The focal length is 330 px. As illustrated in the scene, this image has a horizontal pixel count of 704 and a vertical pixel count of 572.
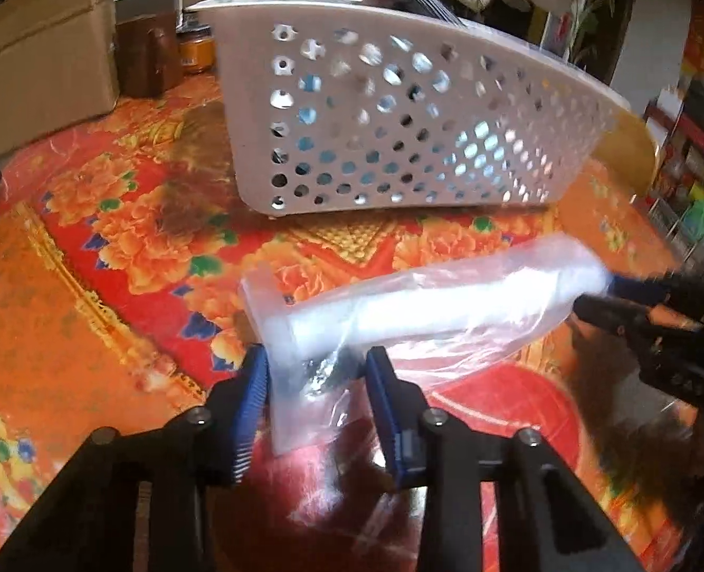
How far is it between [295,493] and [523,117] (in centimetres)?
20.8

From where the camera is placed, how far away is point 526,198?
219mm

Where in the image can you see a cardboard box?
(34, 68)

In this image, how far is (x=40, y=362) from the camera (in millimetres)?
103

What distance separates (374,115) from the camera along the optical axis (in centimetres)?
12.9

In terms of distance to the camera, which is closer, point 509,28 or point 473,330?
point 473,330

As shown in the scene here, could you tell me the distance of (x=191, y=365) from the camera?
12.8cm

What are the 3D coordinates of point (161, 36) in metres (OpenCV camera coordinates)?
(-0.208, -0.286, 0.240)

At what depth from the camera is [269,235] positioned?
0.596 feet

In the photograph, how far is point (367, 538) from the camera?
0.321 feet

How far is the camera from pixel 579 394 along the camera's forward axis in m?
0.14

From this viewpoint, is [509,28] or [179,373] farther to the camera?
[509,28]

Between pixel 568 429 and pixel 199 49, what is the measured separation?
0.55m

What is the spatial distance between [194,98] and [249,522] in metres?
0.39

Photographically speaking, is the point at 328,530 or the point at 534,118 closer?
the point at 328,530

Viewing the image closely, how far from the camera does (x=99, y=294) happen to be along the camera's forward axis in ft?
0.45

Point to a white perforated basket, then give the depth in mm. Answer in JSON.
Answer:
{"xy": [404, 127], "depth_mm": 138}

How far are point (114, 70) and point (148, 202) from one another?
263 millimetres

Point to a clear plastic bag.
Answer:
[420, 306]

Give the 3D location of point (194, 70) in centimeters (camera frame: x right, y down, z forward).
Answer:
(-21.4, -30.7, 34.7)
